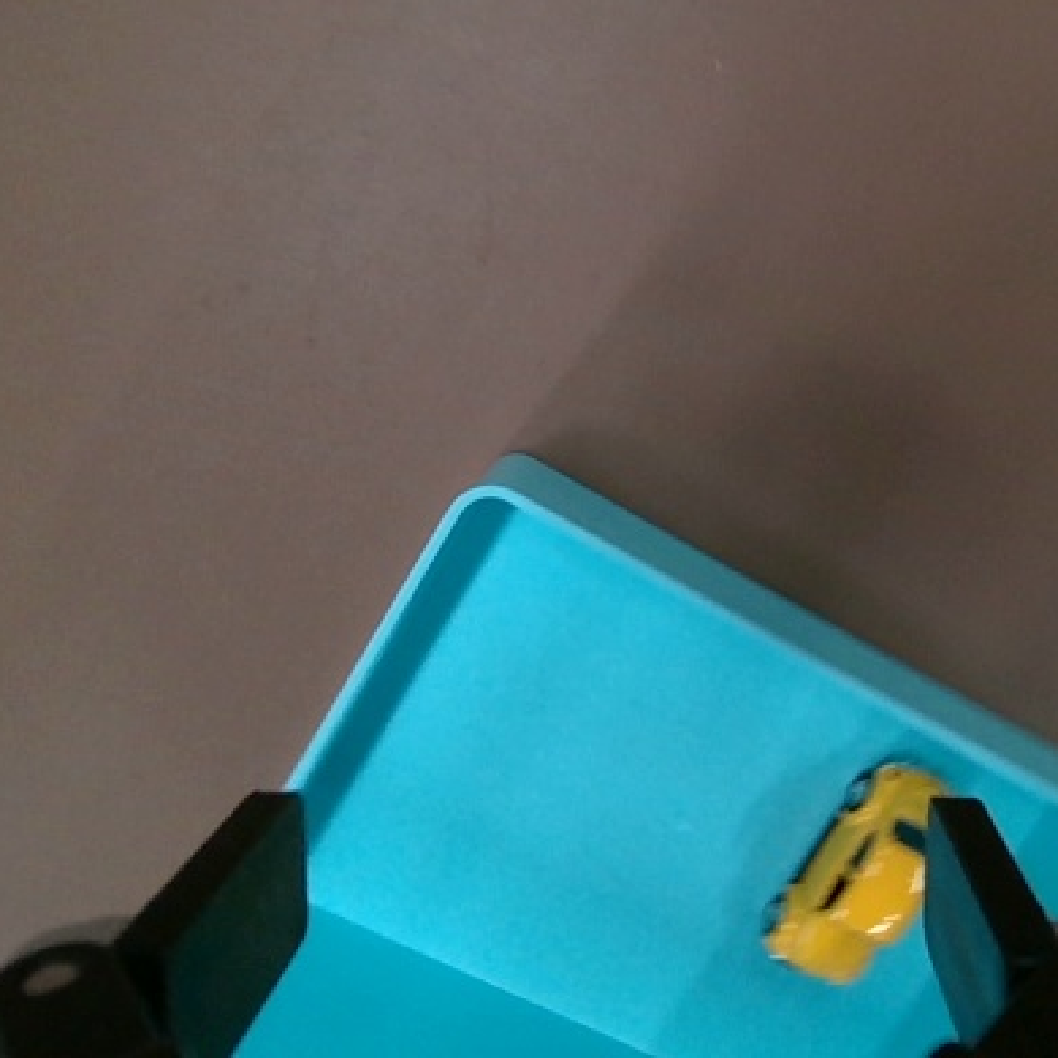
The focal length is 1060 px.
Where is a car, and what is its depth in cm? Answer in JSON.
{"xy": [853, 907], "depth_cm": 42.9}
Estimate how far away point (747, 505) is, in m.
0.45
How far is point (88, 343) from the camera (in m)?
0.41
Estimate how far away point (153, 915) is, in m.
0.12
